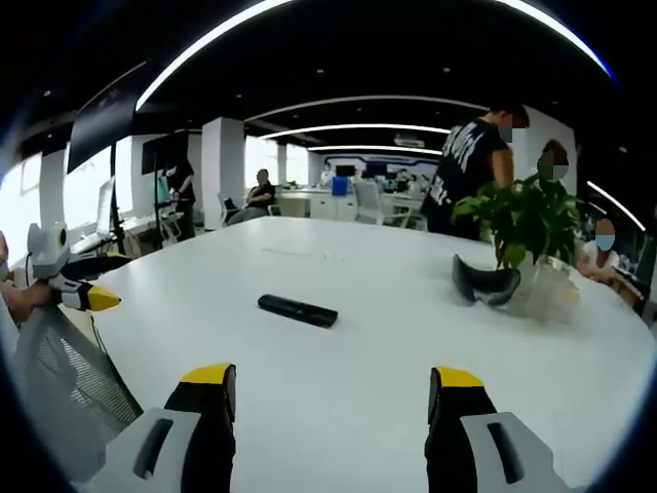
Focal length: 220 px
Q: How far away does the point at <148, 203> sit from the point where this was shot? Use cm.
A: 201.5 cm.
Q: What's the camera's distance to the point at <307, 348>? Use cm.
A: 28.9 cm.
Q: The point at <285, 295> farther than the point at <282, 359> by? Use cm.
A: 16.2 cm.
Q: What's the z-distance of the point at <392, 153> from the camera? Use cm.
A: 475.6 cm.
Q: Is the point at <297, 169> further back in the scene than the point at <326, 338>?
A: Yes.
Q: Determine the distance from the point at <282, 359> to the point at <297, 169>. Use cm.
A: 550.5 cm.
Q: Give the 3D distance separating the point at <148, 203> and the point at <285, 295>. Use cm.
A: 290.7 cm.
Q: How far is the point at <307, 348> away from the point at <326, 338>? Use cm.
A: 3.7 cm.
